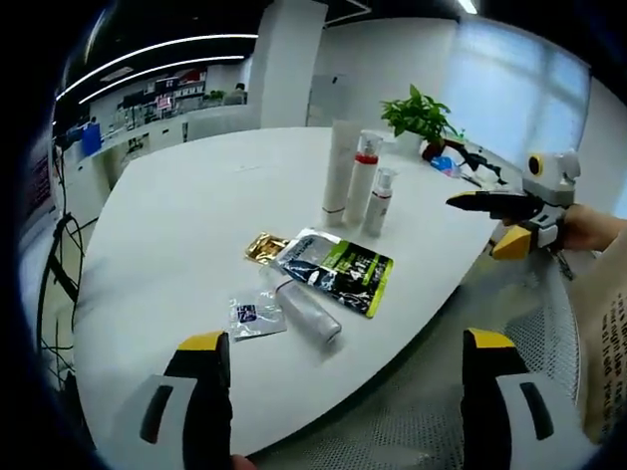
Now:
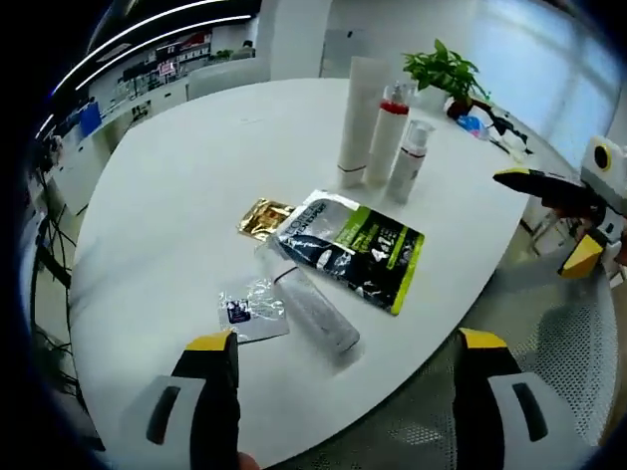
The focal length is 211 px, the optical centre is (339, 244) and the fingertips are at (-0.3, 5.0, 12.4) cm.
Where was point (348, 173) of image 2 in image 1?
[331, 214]
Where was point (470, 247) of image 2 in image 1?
[434, 268]
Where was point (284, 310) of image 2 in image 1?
[283, 313]
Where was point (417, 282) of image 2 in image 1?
[387, 294]
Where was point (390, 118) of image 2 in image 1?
[363, 168]
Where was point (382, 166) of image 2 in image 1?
[358, 207]
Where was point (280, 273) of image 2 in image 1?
[281, 283]
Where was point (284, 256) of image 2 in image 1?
[283, 273]
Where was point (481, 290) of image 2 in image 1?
[446, 300]
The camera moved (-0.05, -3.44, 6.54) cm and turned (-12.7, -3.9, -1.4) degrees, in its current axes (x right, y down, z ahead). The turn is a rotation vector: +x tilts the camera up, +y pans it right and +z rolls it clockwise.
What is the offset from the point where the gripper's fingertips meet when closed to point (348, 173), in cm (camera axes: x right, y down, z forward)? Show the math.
Same point in image 1: (331, 214)
Lens distortion: small
With the camera's turn undone = (331, 214) rotated by (12.7, 3.9, 1.4) degrees = (347, 164)
Shift in y = 164 - 173 = -9 px, too small to triangulate
Depth ≈ 27.6 cm
Right of the camera ≈ 1.2 cm
Down from the camera ≈ -9.6 cm
From the fingertips = (right, down, depth) - fingertips = (1.2, -9.6, 27.6) - (-0.3, 5.0, 12.4) = (1.5, -14.6, 15.2) cm
Between the fingers? no
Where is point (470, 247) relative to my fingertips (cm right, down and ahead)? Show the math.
Same point in image 1: (434, 268)
Lens distortion: large, but it mostly cancels out here
With the camera's turn undone = (434, 268) rotated by (12.7, 3.9, 1.4) degrees = (452, 224)
Shift in y = 224 - 247 = -23 px
Pixels from centre = 224 - 244 = -20 px
Depth = (focal length · move down - pixels from centre · move ahead) / shift = (211 · (-3.44) - (-20) · 6.54) / (-23) = (-725.84 - (-130.8)) / (-23) = -595.04 / (-23) = 25.9 cm
Right of the camera ≈ 18.5 cm
Down from the camera ≈ 0.4 cm
From the fingertips = (right, down, depth) - fingertips = (18.5, 0.4, 25.9) - (-0.3, 5.0, 12.4) = (18.8, -4.6, 13.5) cm
Between the fingers? no
